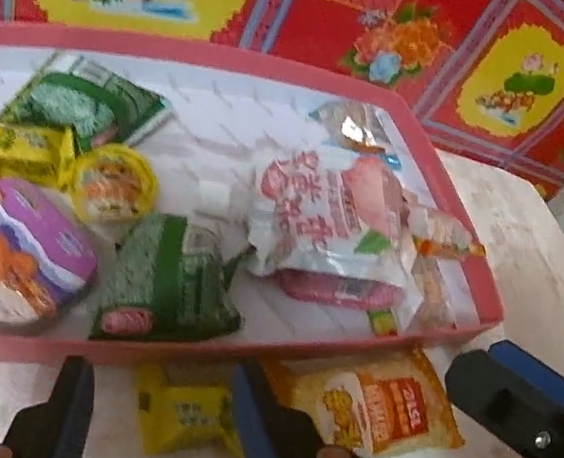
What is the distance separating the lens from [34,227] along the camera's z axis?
0.490 feet

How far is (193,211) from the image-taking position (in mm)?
207

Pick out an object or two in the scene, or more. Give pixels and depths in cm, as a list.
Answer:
- small yellow pack [186,411]: 13.9 cm
- pink box [178,344]: 13.6 cm
- pink-white bag [327,221]: 20.0 cm
- yellow jelly cup [113,184]: 17.3 cm
- purple tub [15,251]: 14.0 cm
- orange noodle pack [379,407]: 17.0 cm

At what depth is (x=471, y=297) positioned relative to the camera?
24.5cm

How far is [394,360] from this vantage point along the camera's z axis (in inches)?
7.49

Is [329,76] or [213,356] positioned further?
[329,76]

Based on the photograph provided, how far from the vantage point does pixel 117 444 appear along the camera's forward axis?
0.14 meters

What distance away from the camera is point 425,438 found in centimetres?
17.8

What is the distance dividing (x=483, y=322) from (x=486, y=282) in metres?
0.02

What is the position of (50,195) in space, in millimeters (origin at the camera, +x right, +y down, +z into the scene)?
(-96, -15, 172)

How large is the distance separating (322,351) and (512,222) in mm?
264

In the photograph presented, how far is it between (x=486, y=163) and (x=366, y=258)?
0.967 feet

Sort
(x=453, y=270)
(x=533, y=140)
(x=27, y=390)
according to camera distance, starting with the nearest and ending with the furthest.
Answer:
(x=27, y=390), (x=453, y=270), (x=533, y=140)

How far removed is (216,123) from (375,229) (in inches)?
4.37

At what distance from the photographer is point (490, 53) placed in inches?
11.68

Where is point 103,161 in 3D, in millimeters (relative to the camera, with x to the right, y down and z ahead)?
(-74, -29, 181)

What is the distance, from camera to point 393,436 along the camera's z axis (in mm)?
166

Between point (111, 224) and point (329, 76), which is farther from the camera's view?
point (329, 76)
